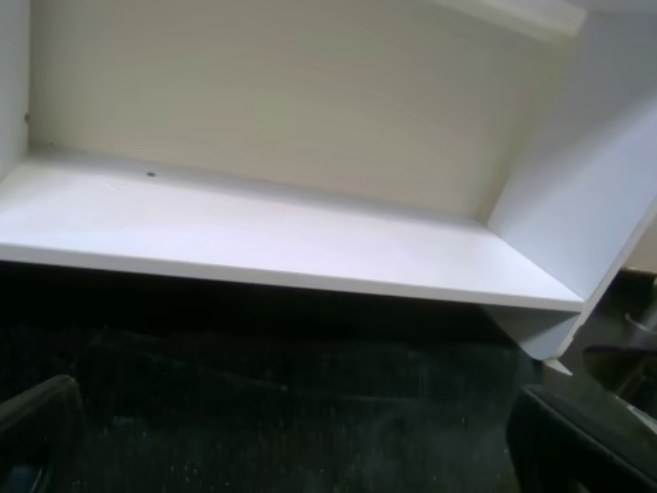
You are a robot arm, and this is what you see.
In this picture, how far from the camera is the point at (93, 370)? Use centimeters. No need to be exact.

31cm.

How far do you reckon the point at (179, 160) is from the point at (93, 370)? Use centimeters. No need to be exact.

24cm.

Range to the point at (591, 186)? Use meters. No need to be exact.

0.48m.

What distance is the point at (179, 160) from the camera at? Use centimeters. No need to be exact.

47cm.

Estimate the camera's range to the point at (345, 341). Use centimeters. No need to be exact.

43cm.

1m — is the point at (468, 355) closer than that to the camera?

Yep.

